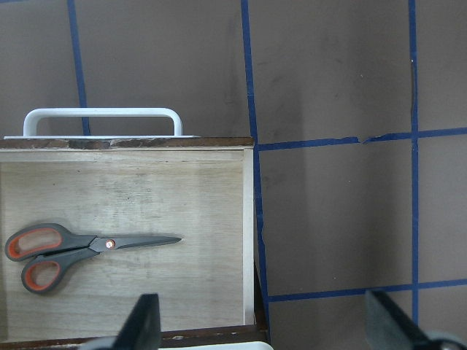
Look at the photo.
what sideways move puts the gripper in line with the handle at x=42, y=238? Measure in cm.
That's 23 cm left.
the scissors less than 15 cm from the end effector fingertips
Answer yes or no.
No.
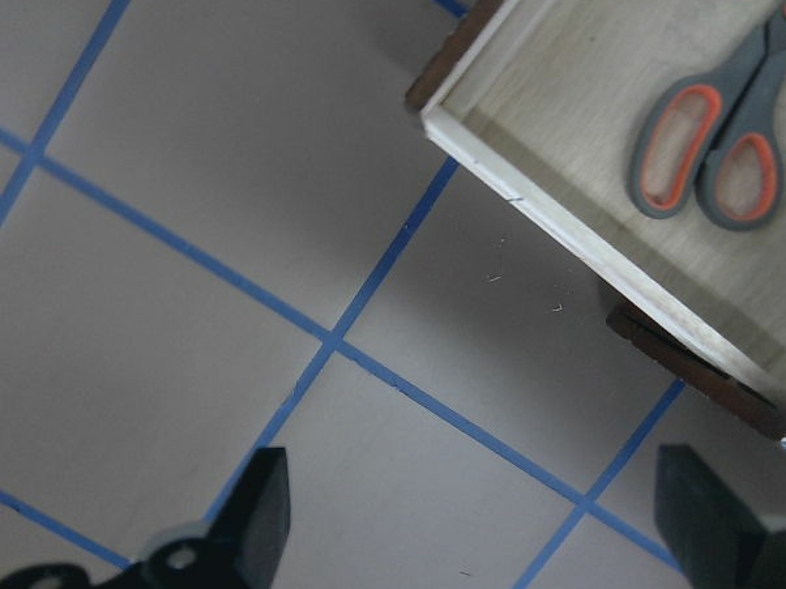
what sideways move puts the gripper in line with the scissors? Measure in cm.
That's 13 cm right.
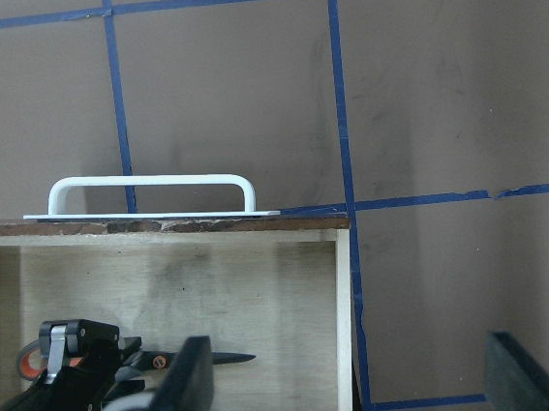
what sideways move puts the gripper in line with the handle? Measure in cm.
That's 22 cm left.
